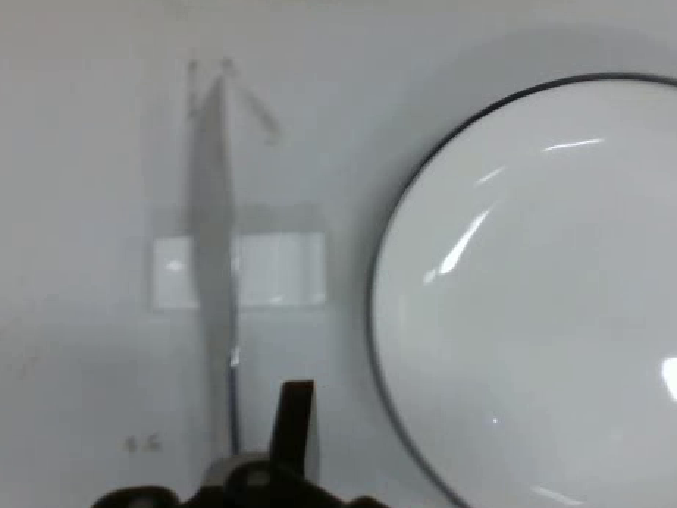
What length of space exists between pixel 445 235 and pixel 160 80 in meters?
0.145

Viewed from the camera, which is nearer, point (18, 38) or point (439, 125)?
point (439, 125)

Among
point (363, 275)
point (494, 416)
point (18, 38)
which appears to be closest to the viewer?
point (494, 416)

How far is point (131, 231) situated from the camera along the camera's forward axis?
0.387 m

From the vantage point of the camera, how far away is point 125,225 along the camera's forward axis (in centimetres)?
38.8

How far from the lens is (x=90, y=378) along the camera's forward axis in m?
0.379

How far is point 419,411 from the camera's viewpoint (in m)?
0.334

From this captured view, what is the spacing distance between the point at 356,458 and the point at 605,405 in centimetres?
10.2

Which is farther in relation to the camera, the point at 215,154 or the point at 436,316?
the point at 215,154

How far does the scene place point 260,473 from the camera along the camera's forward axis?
13.5cm

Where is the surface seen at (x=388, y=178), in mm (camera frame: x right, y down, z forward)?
(21, -32, 376)

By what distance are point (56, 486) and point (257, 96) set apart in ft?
0.610

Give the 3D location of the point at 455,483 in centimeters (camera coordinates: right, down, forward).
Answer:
(4.4, 8.7, 33.0)

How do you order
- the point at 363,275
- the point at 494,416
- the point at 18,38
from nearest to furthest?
the point at 494,416 → the point at 363,275 → the point at 18,38

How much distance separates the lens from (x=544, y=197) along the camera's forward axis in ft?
1.161

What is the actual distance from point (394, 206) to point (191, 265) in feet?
0.287

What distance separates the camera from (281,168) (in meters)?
0.382

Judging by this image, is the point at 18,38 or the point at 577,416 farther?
the point at 18,38

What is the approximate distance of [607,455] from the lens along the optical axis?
345 millimetres

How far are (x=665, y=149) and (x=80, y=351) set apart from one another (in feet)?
0.832

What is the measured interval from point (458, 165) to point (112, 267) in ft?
0.507

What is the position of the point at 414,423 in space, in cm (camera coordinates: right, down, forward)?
(2.9, 6.4, 33.1)

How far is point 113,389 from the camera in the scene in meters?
0.377
